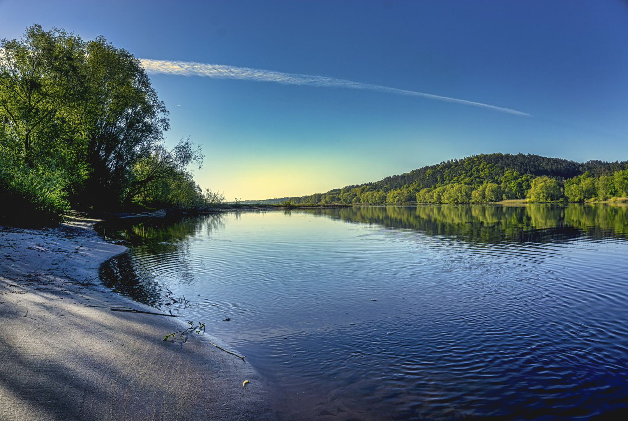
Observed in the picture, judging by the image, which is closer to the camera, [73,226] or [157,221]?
[73,226]

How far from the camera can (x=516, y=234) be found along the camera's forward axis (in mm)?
32906

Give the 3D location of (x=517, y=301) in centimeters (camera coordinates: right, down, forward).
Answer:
(767, 344, 1198)

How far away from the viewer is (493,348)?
8.26 m

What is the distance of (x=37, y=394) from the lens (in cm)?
498

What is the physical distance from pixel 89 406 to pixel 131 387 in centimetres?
73

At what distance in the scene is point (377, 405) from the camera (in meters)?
5.96

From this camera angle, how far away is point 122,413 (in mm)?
4961

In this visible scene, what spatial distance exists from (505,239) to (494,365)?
2601cm

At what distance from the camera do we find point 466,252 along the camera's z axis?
76.3ft

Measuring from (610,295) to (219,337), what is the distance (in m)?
14.9

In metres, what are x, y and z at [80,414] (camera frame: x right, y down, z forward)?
(-3.50, 3.06, 4.77)

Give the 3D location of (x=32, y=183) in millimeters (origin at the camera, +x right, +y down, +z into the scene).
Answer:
(-20124, -1911, 22781)

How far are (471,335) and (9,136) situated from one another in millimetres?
41281

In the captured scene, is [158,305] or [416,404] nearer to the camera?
[416,404]

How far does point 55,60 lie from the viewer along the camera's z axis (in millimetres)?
36375

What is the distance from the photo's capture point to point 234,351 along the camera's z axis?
8039 millimetres

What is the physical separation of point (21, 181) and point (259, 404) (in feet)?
83.2

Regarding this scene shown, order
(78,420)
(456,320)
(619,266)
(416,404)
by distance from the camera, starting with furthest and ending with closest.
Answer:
1. (619,266)
2. (456,320)
3. (416,404)
4. (78,420)

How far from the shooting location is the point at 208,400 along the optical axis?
5668mm

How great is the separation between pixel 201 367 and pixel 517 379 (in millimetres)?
6789

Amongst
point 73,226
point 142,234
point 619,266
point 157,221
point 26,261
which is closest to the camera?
point 26,261

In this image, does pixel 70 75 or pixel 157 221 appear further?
pixel 157 221
